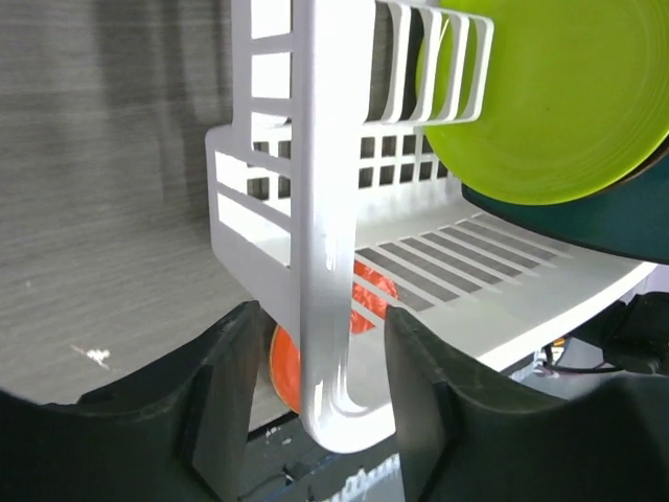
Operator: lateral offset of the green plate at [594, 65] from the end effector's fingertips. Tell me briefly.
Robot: Approximately 14.6 centimeters to the right.
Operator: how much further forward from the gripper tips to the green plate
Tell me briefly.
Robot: Close to 14.7 centimeters.
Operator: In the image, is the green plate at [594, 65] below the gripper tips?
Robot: No.
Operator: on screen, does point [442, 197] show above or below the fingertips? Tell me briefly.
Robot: In the photo, point [442, 197] is above the fingertips.
